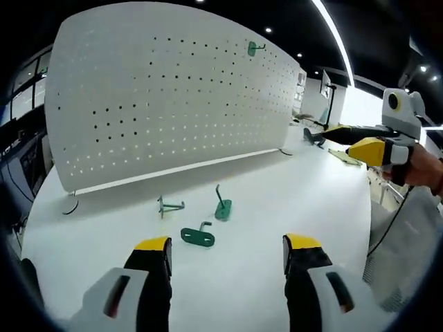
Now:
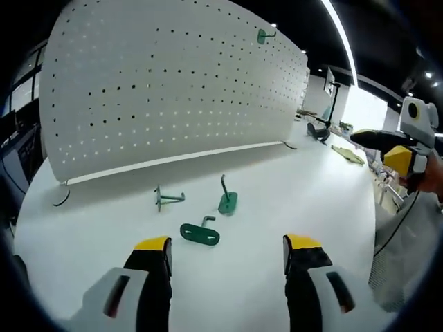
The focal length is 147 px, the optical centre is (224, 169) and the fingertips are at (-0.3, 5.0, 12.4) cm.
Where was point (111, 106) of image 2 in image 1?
[114, 123]
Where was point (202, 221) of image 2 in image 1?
[200, 226]
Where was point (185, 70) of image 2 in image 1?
[181, 88]
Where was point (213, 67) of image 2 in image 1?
[206, 83]
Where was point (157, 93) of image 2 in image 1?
[156, 110]
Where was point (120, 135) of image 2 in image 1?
[123, 150]
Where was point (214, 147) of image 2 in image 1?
[211, 158]
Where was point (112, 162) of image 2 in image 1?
[117, 174]
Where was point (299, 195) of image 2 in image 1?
[295, 199]
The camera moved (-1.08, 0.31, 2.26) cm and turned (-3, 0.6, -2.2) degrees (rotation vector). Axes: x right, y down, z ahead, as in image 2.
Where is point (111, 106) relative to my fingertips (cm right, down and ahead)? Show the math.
Match in image 1: (114, 123)
Lens distortion: too large to triangulate
Estimated depth ≈ 16.3 cm
Right of the camera ≈ -17.9 cm
Down from the camera ≈ -10.0 cm
From the fingertips = (right, down, depth) - fingertips = (-17.9, -10.0, 16.3) - (-0.3, 5.0, 12.4) = (-17.6, -15.0, 3.9) cm
Between the fingers? no
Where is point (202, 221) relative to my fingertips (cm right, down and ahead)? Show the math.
Match in image 1: (200, 226)
Lens distortion: small
With the camera's turn undone = (200, 226) rotated by (3, -0.6, 2.2) degrees = (197, 216)
Parallax in x = 197 - 202 = -5 px, too small to triangulate
Estimated depth ≈ 18.1 cm
Right of the camera ≈ -2.9 cm
Down from the camera ≈ 6.7 cm
From the fingertips = (right, down, depth) - fingertips = (-2.9, 6.7, 18.1) - (-0.3, 5.0, 12.4) = (-2.6, 1.7, 5.7) cm
Between the fingers? no
